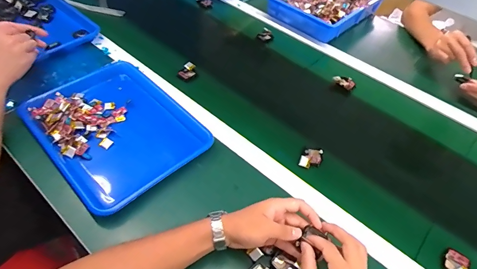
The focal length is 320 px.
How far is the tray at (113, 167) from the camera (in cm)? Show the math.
Edges: (57, 169), (167, 94)
Physical span ≈ 27.3 cm
Span in the image = √((167 − 57)² + (169 − 94)²) = 133 px
Depth = focal length × physical span / span in the image = 320 × 27.3 / 133 = 65.7 cm
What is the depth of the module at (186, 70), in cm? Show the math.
Edges: (194, 64), (182, 79)
Physical span ≈ 4.8 cm
Span in the image = √((194 − 182)² + (79 − 64)²) = 19 px
Depth = focal length × physical span / span in the image = 320 × 4.8 / 19 = 80.8 cm
